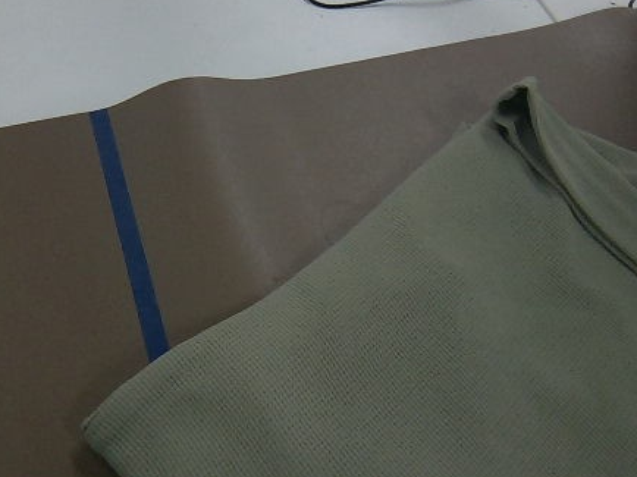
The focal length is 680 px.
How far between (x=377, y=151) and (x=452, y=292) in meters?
0.094

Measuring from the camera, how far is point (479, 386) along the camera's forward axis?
1.020 ft

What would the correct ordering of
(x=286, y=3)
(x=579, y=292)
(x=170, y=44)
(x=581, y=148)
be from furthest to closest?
(x=286, y=3)
(x=170, y=44)
(x=581, y=148)
(x=579, y=292)

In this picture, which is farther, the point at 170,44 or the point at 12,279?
the point at 170,44

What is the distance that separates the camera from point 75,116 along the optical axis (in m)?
0.376

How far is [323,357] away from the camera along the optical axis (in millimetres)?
312

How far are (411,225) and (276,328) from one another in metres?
0.092

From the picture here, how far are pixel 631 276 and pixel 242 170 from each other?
20.8cm

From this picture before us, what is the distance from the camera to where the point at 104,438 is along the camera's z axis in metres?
0.279

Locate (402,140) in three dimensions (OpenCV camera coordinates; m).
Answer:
(0.048, -0.055, 0.391)

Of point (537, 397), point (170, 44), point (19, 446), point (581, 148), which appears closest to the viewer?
point (19, 446)

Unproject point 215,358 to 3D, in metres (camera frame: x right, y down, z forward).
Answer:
(-0.046, 0.053, 0.300)

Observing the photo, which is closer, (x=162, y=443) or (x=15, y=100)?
(x=162, y=443)

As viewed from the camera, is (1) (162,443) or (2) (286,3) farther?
(2) (286,3)

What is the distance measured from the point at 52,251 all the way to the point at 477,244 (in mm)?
213

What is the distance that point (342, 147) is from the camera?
1.256 feet

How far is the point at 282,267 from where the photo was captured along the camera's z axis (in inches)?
13.26

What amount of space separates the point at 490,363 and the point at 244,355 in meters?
0.114

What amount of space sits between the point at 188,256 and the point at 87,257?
0.049 m

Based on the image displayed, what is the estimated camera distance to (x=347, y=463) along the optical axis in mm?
286

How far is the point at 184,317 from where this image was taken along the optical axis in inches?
12.45

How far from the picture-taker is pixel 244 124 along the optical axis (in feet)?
1.261

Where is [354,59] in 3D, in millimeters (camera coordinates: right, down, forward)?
(30, -150, 580)
